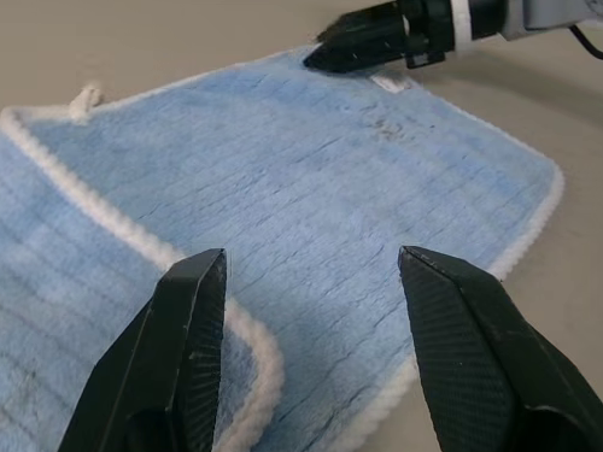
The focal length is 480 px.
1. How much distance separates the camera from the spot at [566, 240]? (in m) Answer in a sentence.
Its depth is about 0.251 m.
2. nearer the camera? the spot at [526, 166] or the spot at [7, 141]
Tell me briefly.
The spot at [7, 141].
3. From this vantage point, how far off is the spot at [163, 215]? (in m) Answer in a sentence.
I'd say 0.196 m.
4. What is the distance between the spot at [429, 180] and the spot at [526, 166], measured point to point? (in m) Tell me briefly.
~0.071 m
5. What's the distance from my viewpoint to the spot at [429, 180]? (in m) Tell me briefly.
0.263 m.
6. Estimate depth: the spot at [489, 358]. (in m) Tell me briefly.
0.067 m or so.
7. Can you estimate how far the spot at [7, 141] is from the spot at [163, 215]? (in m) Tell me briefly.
Roughly 0.081 m in a straight line.
